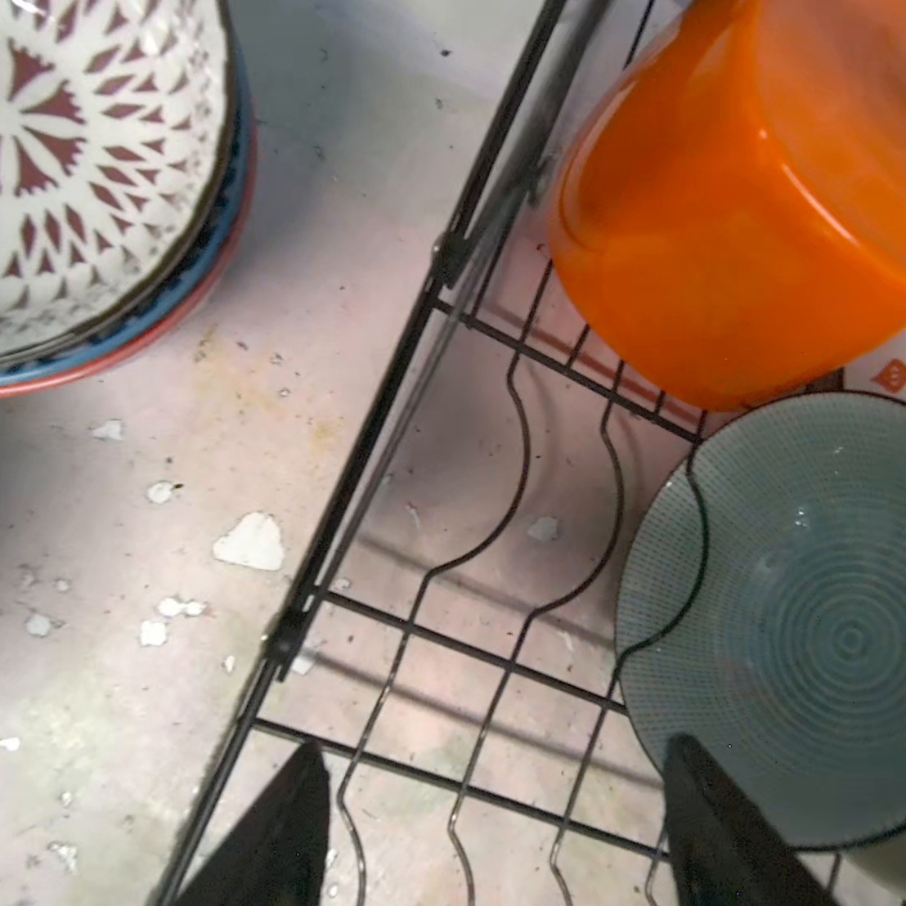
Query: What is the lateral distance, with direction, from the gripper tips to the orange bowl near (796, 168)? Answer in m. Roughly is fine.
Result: Roughly 0.07 m right for the orange bowl near (796, 168).
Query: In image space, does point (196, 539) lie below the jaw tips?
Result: No.
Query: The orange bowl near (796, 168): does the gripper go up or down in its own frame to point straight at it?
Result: In the gripper frame, pointing straight at the orange bowl near (796, 168) requires the gripper to move up.
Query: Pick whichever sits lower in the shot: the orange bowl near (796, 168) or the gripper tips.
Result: In the shot, the gripper tips appear lower than the orange bowl near (796, 168).
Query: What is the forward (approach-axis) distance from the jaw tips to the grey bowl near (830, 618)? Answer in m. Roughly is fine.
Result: Estimated 0.05 m.
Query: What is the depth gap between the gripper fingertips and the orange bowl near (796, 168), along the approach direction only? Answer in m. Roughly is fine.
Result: The orange bowl near (796, 168) is 0.07 m ahead.
